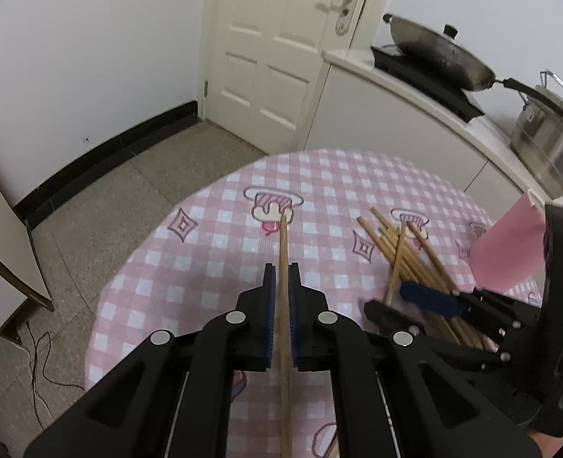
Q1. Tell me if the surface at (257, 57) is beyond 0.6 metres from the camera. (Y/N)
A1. Y

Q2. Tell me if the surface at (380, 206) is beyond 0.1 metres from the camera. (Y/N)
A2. Y

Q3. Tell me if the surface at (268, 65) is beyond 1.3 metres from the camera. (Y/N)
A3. N

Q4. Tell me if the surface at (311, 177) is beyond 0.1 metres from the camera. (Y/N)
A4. Y

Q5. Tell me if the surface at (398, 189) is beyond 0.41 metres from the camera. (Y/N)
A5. N

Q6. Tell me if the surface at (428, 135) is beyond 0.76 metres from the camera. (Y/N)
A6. N

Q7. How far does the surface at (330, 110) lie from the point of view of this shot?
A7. 0.485 metres

